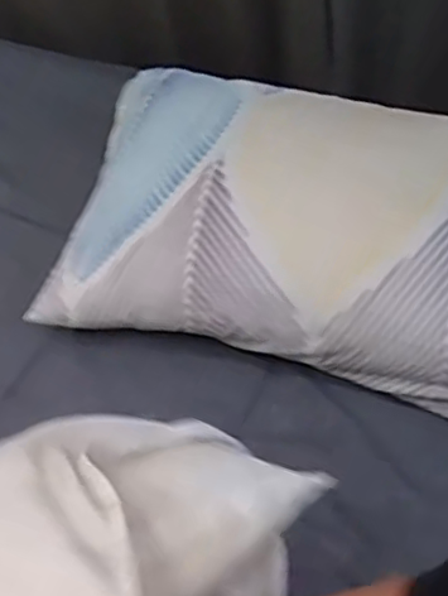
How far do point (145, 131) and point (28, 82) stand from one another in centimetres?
30.5

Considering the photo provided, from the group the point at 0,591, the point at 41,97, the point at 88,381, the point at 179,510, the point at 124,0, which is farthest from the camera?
the point at 124,0

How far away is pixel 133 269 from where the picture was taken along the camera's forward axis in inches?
34.15

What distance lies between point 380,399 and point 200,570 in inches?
16.04

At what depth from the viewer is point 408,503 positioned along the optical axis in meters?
0.818

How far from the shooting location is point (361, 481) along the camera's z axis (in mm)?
828

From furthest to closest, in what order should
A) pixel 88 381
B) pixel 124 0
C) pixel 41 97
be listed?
1. pixel 124 0
2. pixel 41 97
3. pixel 88 381

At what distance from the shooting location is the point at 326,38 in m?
1.244

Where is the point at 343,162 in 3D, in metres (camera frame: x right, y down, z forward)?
(0.140, -0.158, 0.879)

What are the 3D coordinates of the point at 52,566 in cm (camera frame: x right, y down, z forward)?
(-9.5, 14.8, 42.2)

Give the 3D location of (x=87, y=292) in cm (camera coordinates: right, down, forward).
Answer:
(-16.4, -0.7, 92.7)

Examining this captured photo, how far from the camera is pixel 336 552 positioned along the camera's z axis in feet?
2.666

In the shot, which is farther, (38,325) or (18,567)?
(38,325)

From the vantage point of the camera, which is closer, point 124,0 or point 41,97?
point 41,97

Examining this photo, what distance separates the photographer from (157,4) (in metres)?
1.356

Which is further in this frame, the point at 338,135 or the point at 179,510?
the point at 338,135

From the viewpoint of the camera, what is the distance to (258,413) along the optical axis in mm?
895

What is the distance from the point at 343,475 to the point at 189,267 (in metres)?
0.292

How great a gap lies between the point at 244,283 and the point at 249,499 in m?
0.337

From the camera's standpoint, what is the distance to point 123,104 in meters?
1.071

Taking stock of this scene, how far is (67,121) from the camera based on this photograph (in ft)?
3.761

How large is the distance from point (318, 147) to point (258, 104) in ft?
0.382

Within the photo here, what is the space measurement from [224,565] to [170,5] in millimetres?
1079
